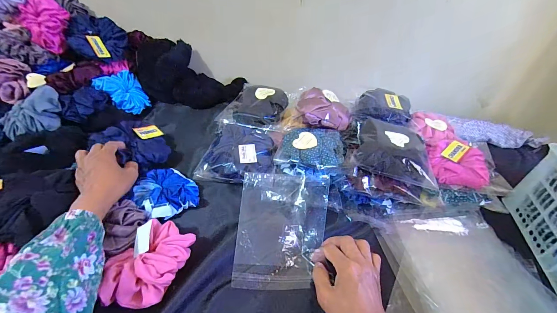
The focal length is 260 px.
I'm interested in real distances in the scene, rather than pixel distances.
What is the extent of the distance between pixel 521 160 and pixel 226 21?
35.72 inches

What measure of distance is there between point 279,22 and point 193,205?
0.680 m

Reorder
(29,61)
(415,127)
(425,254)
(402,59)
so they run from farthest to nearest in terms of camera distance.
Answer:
1. (402,59)
2. (29,61)
3. (415,127)
4. (425,254)

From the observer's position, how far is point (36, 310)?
0.781ft

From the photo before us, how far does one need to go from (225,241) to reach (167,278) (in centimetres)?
9.3

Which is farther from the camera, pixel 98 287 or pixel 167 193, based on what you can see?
pixel 167 193

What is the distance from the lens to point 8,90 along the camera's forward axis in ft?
1.947

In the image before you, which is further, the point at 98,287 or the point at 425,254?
the point at 425,254

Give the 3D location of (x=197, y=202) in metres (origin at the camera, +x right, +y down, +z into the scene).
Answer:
(-0.140, 0.079, 0.452)

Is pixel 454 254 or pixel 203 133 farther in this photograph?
pixel 203 133

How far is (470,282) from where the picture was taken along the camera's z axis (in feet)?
1.284

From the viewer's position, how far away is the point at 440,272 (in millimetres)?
402

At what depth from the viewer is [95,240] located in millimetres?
324

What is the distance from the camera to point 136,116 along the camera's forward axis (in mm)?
643

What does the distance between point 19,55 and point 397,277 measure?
2.931ft

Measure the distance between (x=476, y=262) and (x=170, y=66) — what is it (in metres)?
0.779

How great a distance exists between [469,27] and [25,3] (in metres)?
1.035

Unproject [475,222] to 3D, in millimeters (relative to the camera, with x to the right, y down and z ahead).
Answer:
(349, 116, 464)

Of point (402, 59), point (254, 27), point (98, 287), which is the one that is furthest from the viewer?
point (254, 27)

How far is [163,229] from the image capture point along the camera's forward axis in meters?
0.380

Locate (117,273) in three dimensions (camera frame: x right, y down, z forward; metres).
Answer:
(-0.202, 0.147, 0.331)

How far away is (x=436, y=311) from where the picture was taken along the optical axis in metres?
0.357

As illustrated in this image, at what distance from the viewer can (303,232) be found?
0.414 meters
